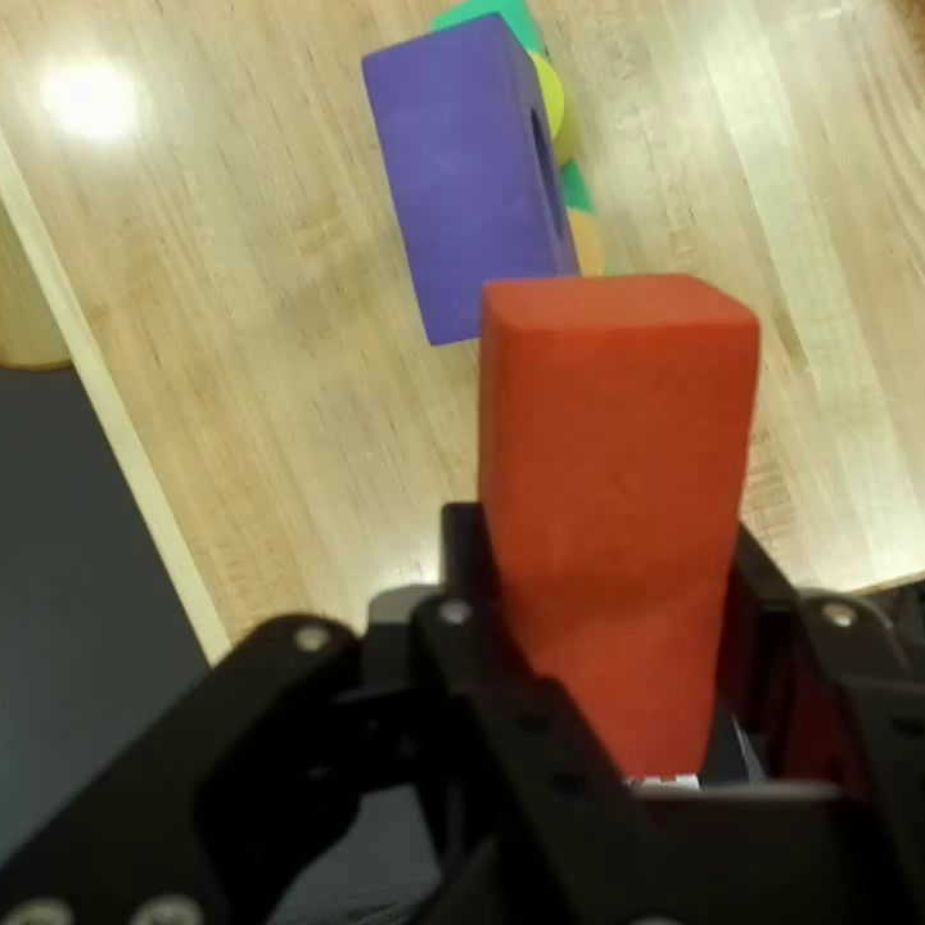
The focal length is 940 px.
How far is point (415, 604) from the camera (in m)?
0.127
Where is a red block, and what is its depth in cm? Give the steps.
Position in the image: (619, 424)
Edges: (485, 526), (736, 528)
Size in pixels = √((736 − 485)² + (528 − 526)²) = 251 px
Actual size ≈ 3.7 cm
Distance = focal length × actual size ÷ size in pixels = 940 × 3.7 ÷ 251 = 13.9 cm
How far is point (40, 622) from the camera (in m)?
1.831
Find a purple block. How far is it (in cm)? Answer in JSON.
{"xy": [459, 168], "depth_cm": 23.7}
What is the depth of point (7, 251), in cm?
89.0
